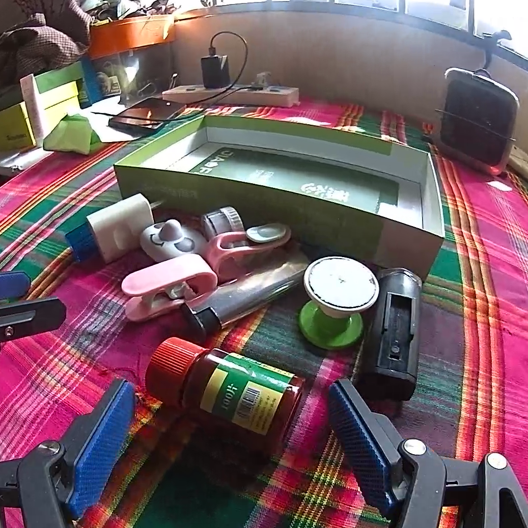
Q1. How wide does the pink clip located at (186, 277) measure? I need it in mm. Answer in JSON.
A1. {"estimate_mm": 25}

Q2. Figure out whether the pink clip located at (186, 277) or the phone located at (146, 116) is nearer the camera. Answer in JSON.
A2. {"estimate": "pink clip"}

